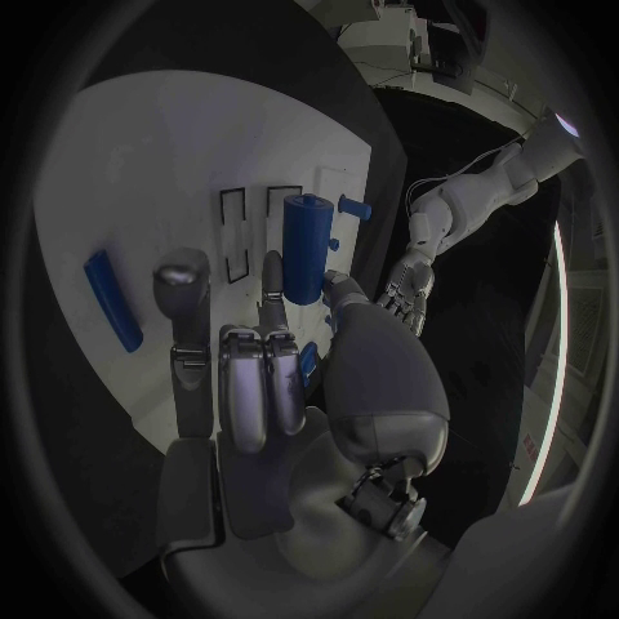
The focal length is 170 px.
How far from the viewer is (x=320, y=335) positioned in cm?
35.0

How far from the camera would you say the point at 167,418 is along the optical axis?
0.375 ft

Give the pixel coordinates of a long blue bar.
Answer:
(112,301)

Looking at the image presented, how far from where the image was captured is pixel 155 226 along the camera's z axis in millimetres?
77

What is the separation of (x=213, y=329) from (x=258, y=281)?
0.185 feet

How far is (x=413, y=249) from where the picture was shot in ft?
1.029

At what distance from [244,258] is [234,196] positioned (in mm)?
40

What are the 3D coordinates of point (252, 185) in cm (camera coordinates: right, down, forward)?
(-4.2, -7.9, 12.0)

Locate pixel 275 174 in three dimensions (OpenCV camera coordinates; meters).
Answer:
(-0.026, -0.094, 0.133)

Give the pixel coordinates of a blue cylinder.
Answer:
[306,249]

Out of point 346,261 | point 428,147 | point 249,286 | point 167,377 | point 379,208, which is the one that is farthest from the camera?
point 428,147

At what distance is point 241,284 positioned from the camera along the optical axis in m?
0.150

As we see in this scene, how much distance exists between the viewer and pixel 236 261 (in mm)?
125

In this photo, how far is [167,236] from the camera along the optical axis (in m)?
0.086

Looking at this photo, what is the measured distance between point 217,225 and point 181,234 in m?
0.027

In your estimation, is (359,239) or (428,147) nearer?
(359,239)

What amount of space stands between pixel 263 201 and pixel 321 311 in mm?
206

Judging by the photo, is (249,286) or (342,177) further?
(342,177)

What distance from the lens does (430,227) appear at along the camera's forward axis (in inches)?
11.28
